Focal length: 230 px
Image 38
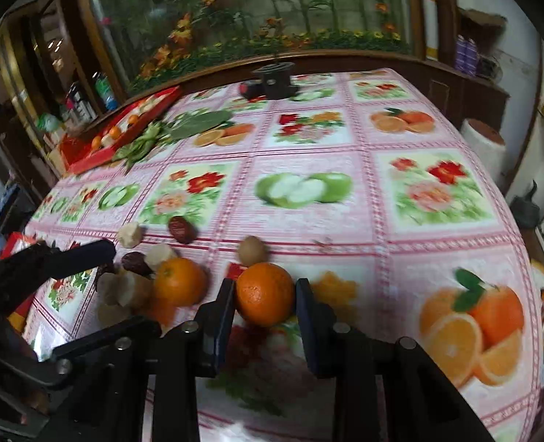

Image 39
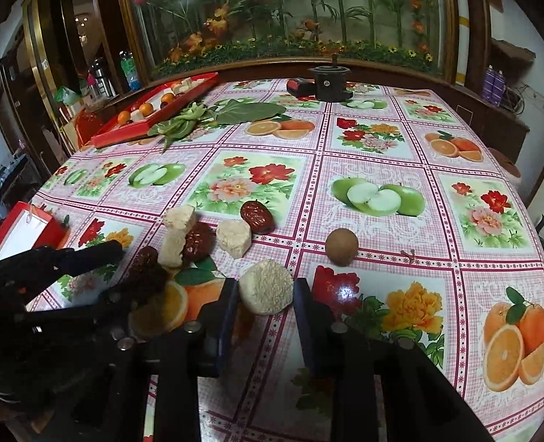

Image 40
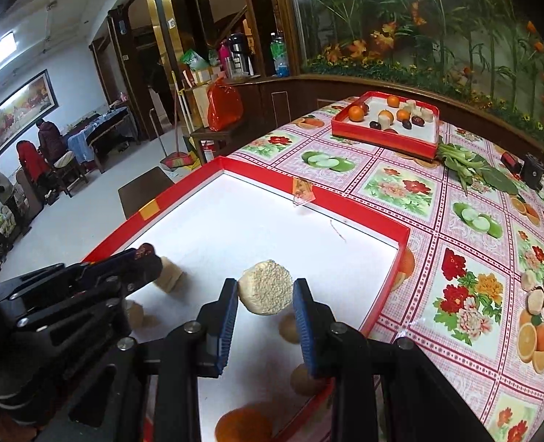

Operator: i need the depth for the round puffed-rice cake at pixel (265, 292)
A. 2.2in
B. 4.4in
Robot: B. 4.4in
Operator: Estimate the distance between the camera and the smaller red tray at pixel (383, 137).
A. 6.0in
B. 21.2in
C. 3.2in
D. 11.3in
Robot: D. 11.3in
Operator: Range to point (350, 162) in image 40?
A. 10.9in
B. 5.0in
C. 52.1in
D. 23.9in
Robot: A. 10.9in
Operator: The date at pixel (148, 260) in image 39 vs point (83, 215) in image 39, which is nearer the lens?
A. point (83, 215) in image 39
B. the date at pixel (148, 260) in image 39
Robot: B. the date at pixel (148, 260) in image 39
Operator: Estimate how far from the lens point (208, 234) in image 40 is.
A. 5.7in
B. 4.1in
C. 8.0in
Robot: C. 8.0in
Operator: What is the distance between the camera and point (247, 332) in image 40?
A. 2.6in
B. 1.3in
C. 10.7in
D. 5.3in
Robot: D. 5.3in
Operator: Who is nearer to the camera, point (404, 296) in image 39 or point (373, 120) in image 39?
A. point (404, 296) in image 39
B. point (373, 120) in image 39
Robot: A. point (404, 296) in image 39
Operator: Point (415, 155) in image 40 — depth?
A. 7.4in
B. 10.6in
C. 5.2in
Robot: B. 10.6in
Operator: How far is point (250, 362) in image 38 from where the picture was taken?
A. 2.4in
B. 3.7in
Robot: B. 3.7in
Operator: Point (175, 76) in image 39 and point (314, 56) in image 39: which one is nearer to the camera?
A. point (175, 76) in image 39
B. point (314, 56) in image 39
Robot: B. point (314, 56) in image 39
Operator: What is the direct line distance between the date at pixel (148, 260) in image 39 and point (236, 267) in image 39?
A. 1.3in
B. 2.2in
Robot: B. 2.2in
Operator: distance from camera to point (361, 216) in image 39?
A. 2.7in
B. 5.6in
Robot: B. 5.6in
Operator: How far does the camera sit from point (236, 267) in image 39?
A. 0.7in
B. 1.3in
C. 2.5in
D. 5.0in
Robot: D. 5.0in
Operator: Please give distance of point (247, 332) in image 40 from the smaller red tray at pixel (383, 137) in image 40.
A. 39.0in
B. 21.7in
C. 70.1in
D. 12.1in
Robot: D. 12.1in
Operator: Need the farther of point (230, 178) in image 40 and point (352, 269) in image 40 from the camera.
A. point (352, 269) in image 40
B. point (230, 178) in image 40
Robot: B. point (230, 178) in image 40
